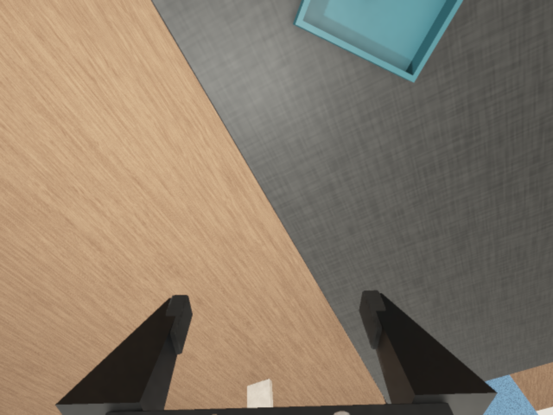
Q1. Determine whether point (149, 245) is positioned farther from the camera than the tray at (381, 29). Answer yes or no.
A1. yes

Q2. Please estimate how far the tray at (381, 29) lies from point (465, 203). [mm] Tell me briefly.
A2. The straight-line distance between the tray at (381, 29) and point (465, 203) is 316 millimeters.

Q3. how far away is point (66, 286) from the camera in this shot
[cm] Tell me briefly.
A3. The z-distance from the camera to point (66, 286) is 179 centimeters.

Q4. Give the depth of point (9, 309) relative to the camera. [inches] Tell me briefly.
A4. Seen from the camera, point (9, 309) lies at a depth of 73 inches.

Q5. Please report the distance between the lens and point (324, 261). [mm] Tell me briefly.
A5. The distance from the camera to point (324, 261) is 539 millimeters.

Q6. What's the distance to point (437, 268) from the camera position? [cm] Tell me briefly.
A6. In this image, the depth of point (437, 268) is roughly 57 centimeters.

